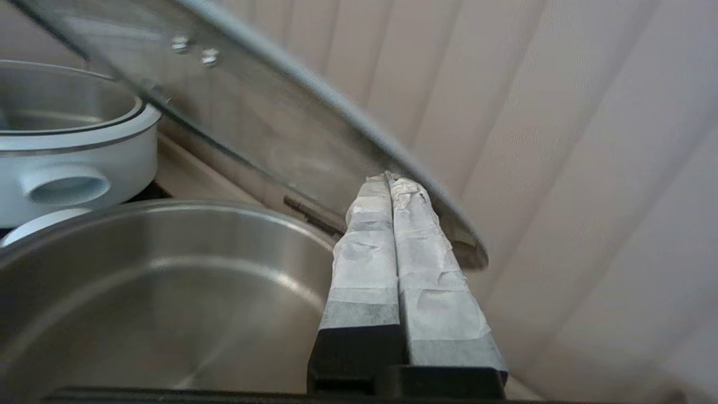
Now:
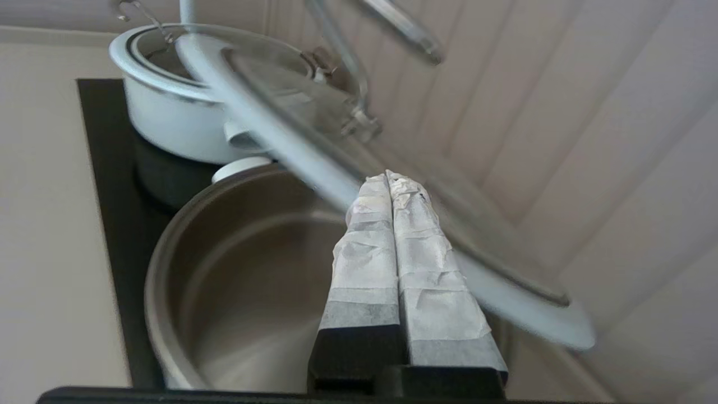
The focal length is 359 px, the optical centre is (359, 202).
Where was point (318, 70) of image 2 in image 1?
[150, 104]
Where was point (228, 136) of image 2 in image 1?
[25, 190]
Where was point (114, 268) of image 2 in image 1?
out of view
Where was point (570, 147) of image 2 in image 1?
[412, 140]
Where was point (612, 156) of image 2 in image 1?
[447, 142]
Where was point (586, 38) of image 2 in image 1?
[401, 37]
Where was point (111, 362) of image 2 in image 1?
out of view
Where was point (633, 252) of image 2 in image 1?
[483, 227]
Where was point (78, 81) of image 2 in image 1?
out of view
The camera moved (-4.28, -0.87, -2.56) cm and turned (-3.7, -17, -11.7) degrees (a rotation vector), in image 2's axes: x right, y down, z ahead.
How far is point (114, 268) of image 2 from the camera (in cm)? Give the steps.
Same point in image 1: out of view, so can't triangulate
Depth by eye ≈ 39.1 cm
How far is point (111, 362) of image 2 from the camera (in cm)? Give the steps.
Same point in image 1: out of view, so can't triangulate
Depth by eye ≈ 31.9 cm
